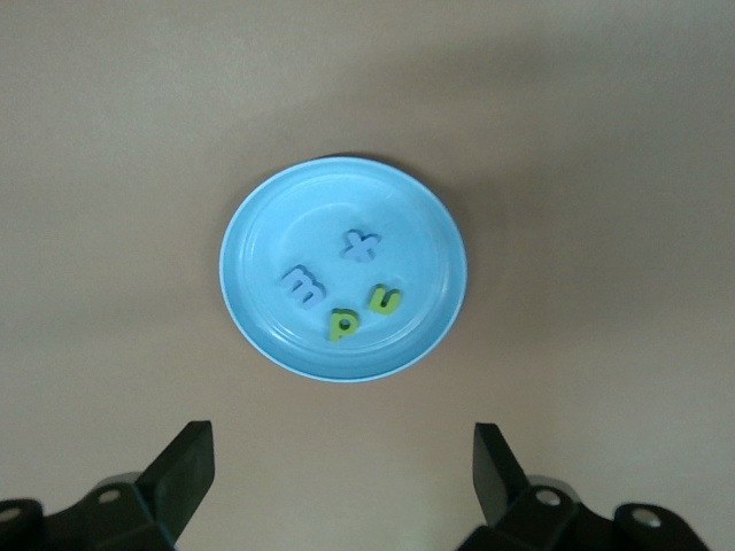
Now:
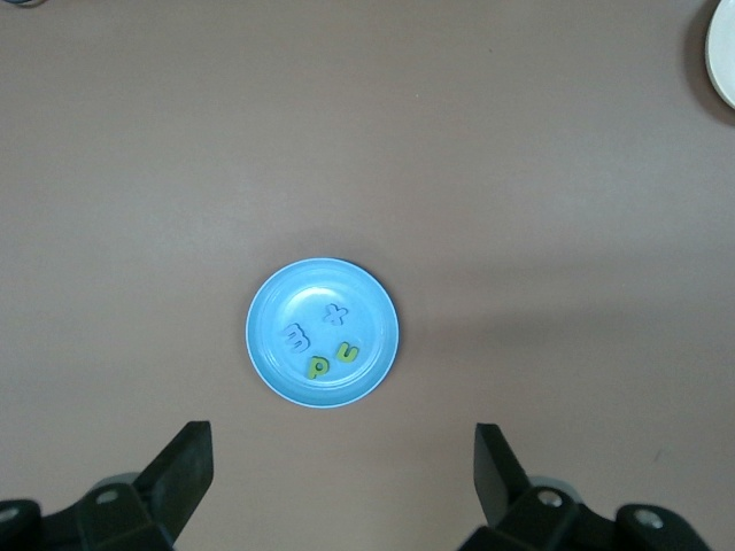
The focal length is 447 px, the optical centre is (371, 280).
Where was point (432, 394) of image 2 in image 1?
[514, 341]
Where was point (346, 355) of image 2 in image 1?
[383, 303]
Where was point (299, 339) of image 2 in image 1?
[308, 289]
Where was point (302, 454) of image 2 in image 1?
[336, 429]
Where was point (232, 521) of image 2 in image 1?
[260, 506]
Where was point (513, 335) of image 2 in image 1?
[645, 246]
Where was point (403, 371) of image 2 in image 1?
[471, 315]
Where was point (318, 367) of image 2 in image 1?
[343, 325]
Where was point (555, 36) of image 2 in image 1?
out of view
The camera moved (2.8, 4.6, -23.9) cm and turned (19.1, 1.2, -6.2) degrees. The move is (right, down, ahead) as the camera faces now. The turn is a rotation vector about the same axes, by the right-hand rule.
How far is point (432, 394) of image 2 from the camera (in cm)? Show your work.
Same point in image 1: (514, 341)
Lens distortion: small
Corrected for the turn = (514, 341) rotated by (-19.1, -1.2, 6.2) degrees = (503, 522)
Disparity in y = 522 - 394 = 128 px
Pixels from centre = 522 - 280 = 242 px
Depth = (focal length · move down - pixels from centre · move ahead) / disparity = (447 · 4.6 - 242 · (-23.9)) / 128 = (2056.2 - (-5783.8)) / 128 = 7840 / 128 = 61.2 cm
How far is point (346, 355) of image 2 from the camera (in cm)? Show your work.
Same point in image 1: (383, 303)
Lens distortion: small
Corrected for the turn = (383, 303) rotated by (-19.1, -1.2, 6.2) degrees = (363, 461)
Disparity in y = 461 - 355 = 106 px
Pixels from centre = 461 - 280 = 181 px
Depth = (focal length · move down - pixels from centre · move ahead) / disparity = (447 · 4.6 - 181 · (-23.9)) / 106 = (2056.2 - (-4325.9)) / 106 = 6382.1 / 106 = 60.2 cm
